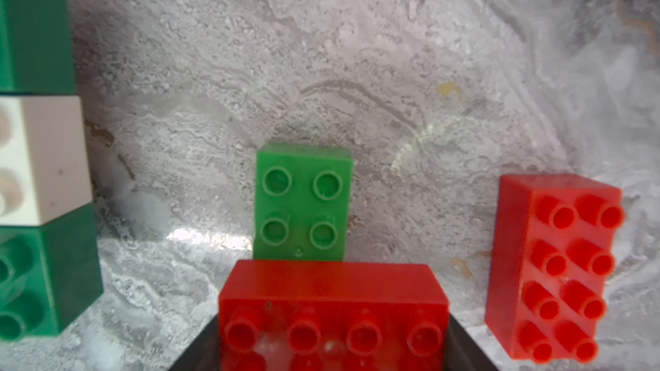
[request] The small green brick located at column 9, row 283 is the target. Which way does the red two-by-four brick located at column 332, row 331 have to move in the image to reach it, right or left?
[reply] Left.
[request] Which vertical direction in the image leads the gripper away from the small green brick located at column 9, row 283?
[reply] Down.
